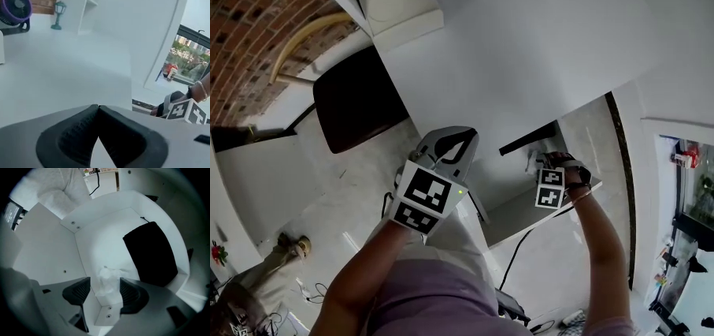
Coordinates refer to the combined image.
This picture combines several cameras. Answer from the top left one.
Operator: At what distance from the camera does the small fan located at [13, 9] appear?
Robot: 26.2 cm
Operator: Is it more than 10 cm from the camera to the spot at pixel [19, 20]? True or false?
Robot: true
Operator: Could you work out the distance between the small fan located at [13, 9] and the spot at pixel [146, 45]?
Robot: 109.7 cm
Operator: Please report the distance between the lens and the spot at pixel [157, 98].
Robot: 136.4 cm
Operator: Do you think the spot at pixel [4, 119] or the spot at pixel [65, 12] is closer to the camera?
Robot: the spot at pixel [4, 119]
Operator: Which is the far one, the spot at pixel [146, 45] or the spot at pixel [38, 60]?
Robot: the spot at pixel [146, 45]
